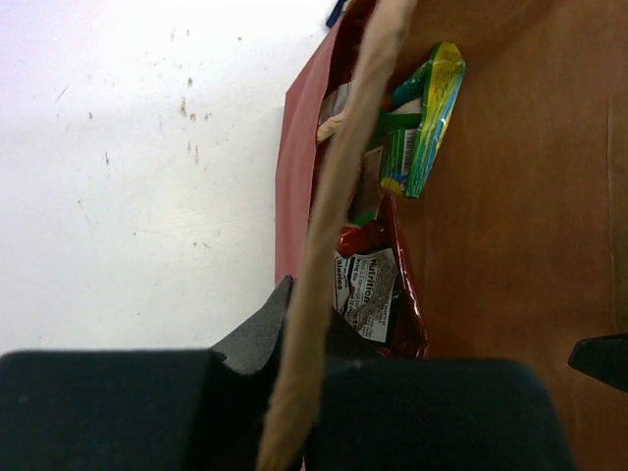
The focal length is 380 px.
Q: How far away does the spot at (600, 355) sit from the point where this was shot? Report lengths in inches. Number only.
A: 4.8
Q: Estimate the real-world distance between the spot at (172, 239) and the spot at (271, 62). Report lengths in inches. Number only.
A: 8.4
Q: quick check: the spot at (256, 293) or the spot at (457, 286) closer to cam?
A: spot at (457, 286)
